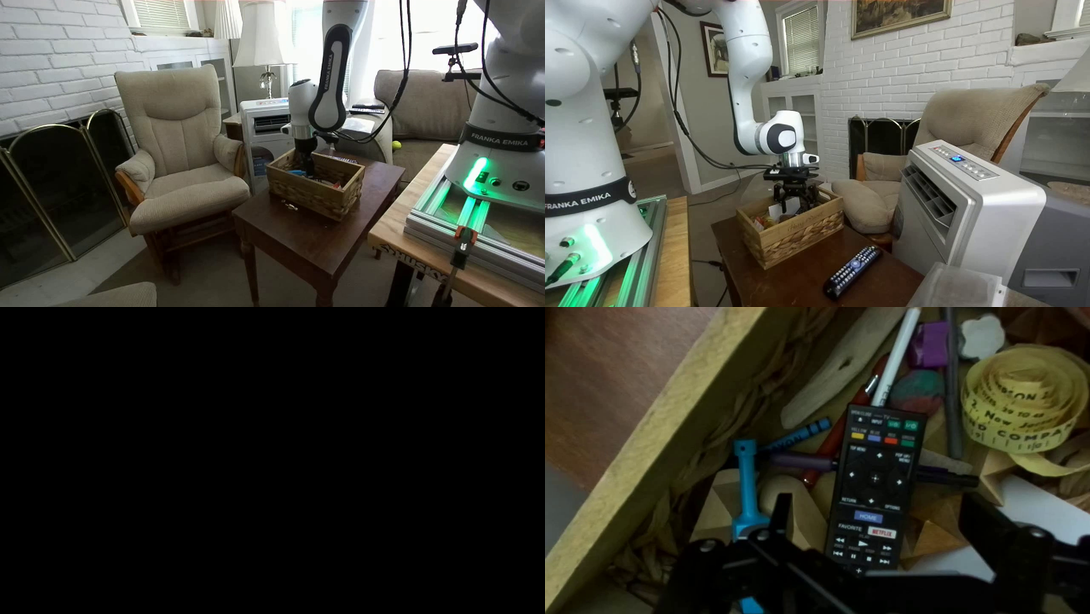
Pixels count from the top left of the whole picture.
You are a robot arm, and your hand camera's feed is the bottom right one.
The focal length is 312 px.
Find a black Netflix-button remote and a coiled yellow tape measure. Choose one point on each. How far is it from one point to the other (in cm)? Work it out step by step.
Black Netflix-button remote: at (875, 477), depth ≈ 18.5 cm
Coiled yellow tape measure: at (1019, 403), depth ≈ 16.8 cm
Difference across the image ≈ 8.5 cm
Depth difference = 18.5 - 16.8 = 1.7 cm
Total distance = sqrt(difference across the image^2 + depth difference^2) = sqrt(8.5^2 + 1.7^2) = 8.7 cm
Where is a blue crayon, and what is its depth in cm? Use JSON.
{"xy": [800, 435], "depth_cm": 21.1}
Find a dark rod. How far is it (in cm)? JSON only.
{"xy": [952, 392], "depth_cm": 19.9}
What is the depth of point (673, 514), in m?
0.19
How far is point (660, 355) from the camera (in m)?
0.21
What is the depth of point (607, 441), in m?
0.23
